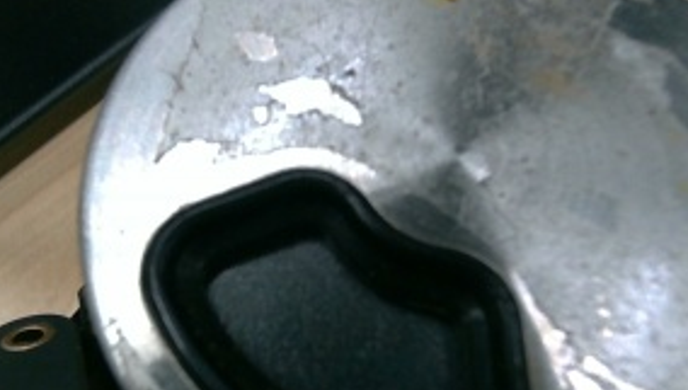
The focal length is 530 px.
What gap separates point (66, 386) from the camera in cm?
6.3

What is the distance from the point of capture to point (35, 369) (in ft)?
0.217

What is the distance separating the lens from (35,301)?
0.602 ft

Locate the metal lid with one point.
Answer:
(492,158)

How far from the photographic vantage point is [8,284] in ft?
0.611

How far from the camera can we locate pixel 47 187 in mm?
203
